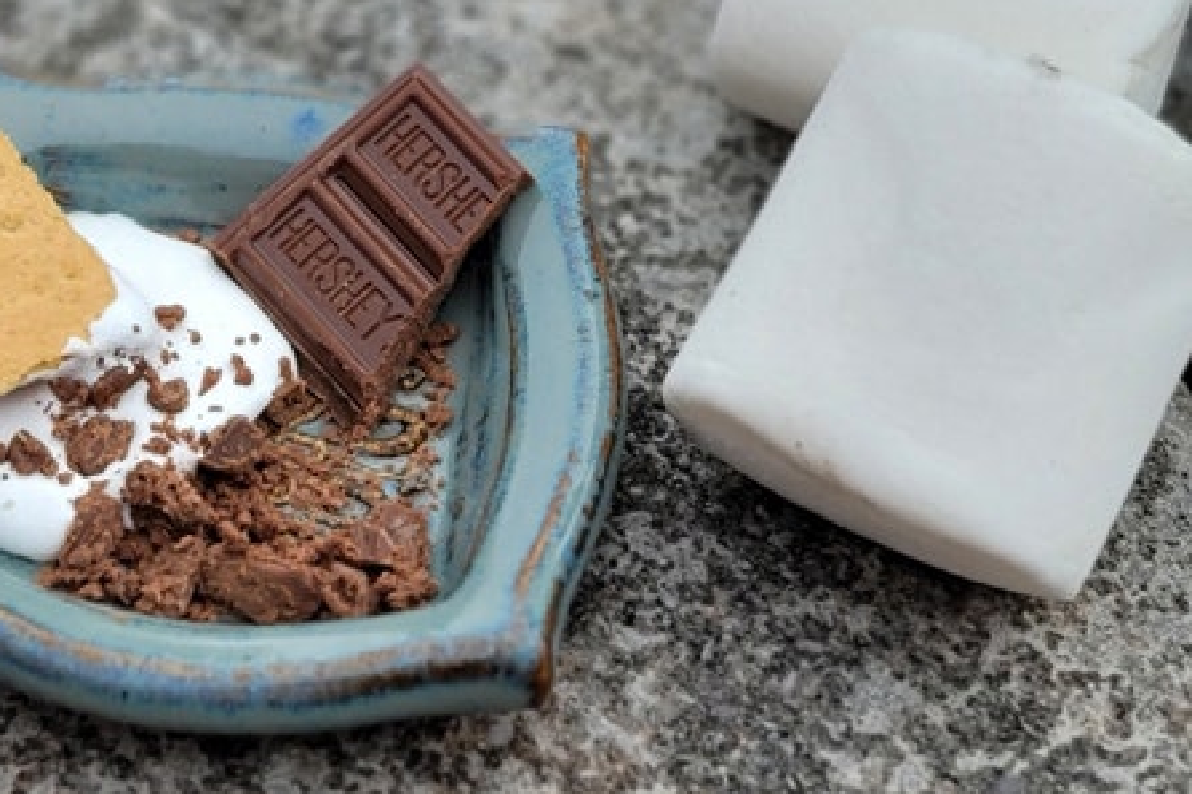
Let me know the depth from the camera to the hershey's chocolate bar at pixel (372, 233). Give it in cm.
48.6 centimetres
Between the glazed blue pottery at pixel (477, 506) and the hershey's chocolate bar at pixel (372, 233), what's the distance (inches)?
1.6 inches
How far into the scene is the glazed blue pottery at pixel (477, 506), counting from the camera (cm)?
47.0 centimetres
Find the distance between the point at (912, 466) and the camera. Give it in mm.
456 millimetres
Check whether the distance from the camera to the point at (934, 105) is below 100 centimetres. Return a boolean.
True
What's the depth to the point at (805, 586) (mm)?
485 millimetres
